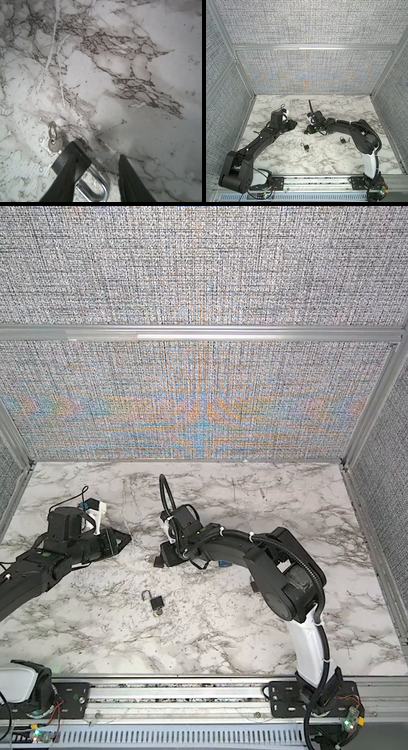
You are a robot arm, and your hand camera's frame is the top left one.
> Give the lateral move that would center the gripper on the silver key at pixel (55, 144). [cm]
left: 4.6
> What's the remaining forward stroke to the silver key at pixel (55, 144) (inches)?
1.1
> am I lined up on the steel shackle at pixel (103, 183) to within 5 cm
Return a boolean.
true
